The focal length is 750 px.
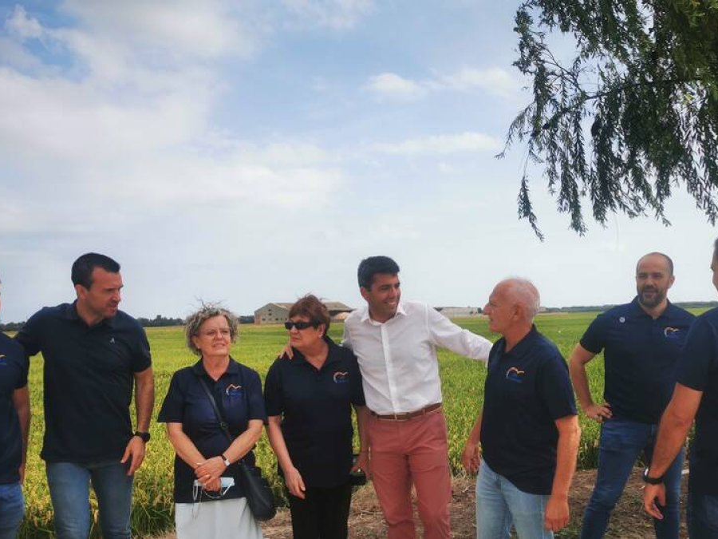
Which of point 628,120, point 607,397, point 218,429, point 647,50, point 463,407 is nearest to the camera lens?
point 218,429

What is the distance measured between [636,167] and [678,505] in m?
4.45

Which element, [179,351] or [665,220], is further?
[179,351]

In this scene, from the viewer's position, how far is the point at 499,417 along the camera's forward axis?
405cm

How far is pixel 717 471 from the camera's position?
11.2 ft

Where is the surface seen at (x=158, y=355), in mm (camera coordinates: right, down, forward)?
(-7078, 3041, 26453)

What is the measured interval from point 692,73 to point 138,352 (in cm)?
514

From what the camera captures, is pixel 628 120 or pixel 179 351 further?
pixel 179 351

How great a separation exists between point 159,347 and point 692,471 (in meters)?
29.0

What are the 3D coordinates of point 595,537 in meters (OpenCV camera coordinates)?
(1.64, 1.85, 5.19)

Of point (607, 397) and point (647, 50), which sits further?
point (647, 50)

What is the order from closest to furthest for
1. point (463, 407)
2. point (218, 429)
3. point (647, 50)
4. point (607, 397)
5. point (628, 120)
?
point (218, 429) → point (607, 397) → point (647, 50) → point (628, 120) → point (463, 407)

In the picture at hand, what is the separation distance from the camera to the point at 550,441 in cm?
392

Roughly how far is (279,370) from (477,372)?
16211mm

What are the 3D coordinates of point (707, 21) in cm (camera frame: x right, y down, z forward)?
(301, -214, 650)

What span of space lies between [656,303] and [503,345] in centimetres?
169

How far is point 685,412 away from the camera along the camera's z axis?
337cm

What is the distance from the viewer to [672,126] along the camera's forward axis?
25.3 feet

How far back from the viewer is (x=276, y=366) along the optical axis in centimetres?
486

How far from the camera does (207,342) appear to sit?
15.0 feet

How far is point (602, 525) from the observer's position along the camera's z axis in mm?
5179

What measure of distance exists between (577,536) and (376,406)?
2562 millimetres

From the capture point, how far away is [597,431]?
36.1ft
